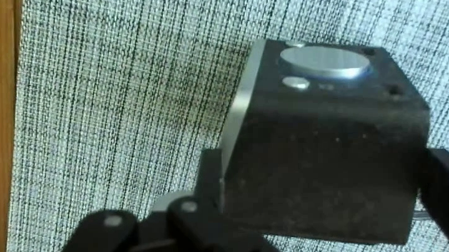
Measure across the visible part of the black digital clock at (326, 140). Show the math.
Real size ≈ 6.8 cm
Edges: (223, 130), (422, 151)
Size in pixels = √((422 − 223)² + (151 − 130)²) = 200 px
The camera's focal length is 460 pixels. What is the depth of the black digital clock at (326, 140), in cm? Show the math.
Depth = focal length × real size ÷ size in pixels = 460 × 6.8 ÷ 200 = 15.6 cm
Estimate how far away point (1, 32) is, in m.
0.268
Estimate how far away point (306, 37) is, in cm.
25.4
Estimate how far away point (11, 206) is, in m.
0.318
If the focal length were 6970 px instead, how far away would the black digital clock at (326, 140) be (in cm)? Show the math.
Depth = focal length × real size ÷ size in pixels = 6970 × 6.8 ÷ 200 = 237.0 cm
